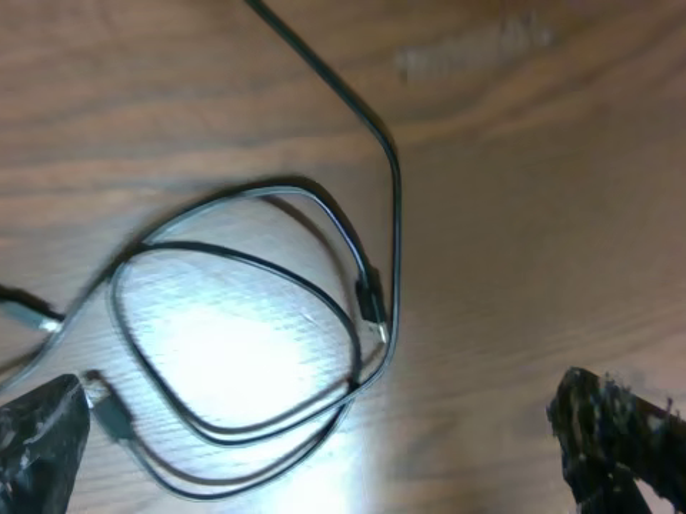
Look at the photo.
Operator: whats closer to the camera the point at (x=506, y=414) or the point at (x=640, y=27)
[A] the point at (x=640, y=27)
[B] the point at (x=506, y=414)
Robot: A
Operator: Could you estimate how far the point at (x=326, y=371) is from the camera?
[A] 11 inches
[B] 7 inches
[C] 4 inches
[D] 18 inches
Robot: A
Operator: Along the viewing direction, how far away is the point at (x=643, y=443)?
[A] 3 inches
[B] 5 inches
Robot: A
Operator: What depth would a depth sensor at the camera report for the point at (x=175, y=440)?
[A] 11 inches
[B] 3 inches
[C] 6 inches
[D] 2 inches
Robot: A
